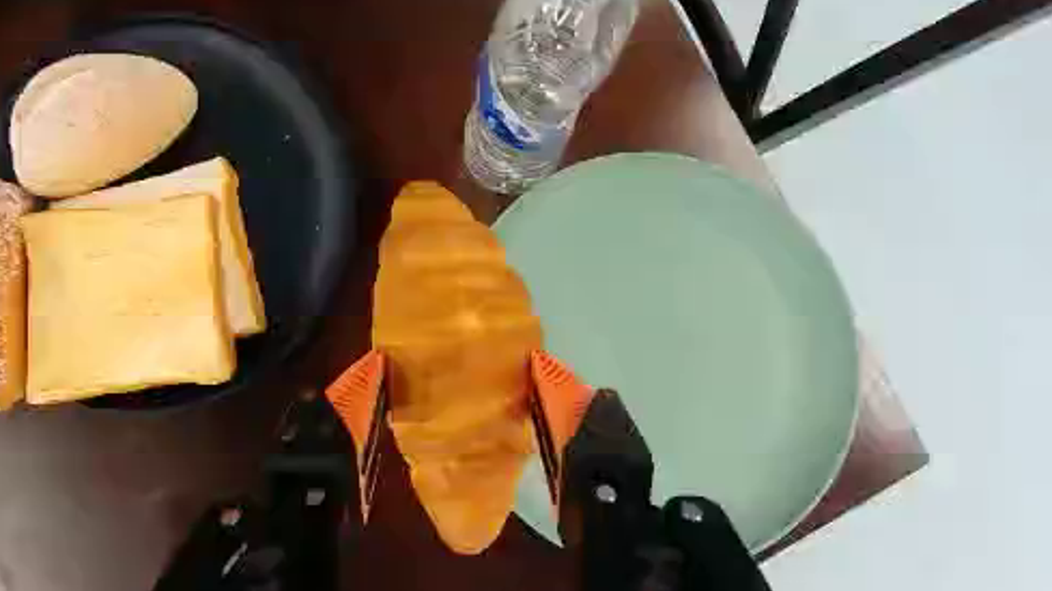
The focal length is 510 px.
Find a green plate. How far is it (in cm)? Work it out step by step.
Pixel: (683, 291)
Endpoints: (587, 162), (821, 491)
Apparent size = sqrt((821 - 587)^2 + (491 - 162)^2) = 404 px
True size: about 24.6 cm
Depth = focal length * true size / apparent size = 510 * 24.6 / 404 = 31.1 cm
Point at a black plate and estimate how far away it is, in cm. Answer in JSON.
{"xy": [261, 117], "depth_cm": 34.0}
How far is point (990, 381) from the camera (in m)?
1.059
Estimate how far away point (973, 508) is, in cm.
102.6
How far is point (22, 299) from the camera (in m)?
0.288
